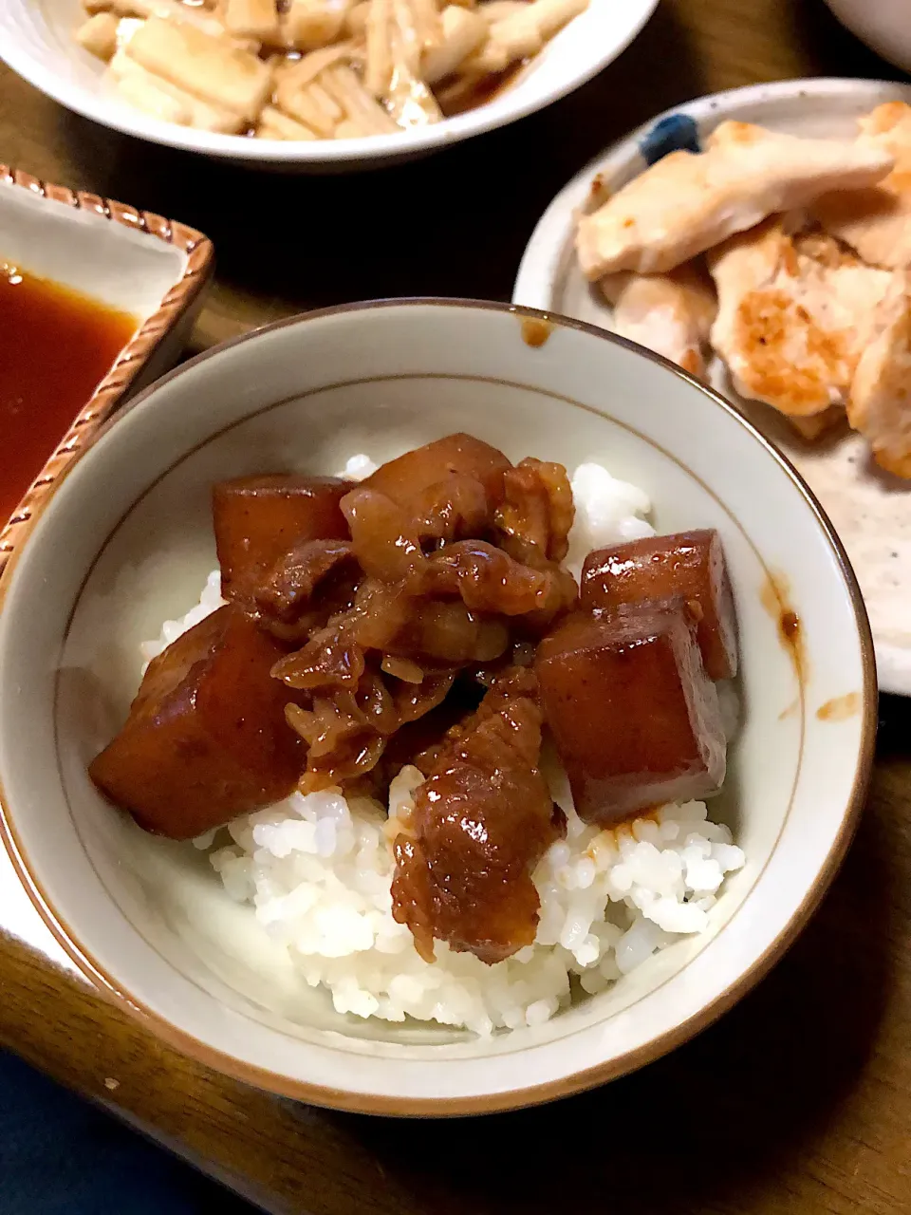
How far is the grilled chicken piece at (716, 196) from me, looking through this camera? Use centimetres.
24.8 cm, roughly.
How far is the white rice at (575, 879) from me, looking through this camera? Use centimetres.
19.6 cm, roughly.
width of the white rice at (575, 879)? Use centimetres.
My estimate is 7.8 cm.
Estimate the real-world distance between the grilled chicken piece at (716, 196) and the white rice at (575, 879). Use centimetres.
Somewhere around 12.0 cm.
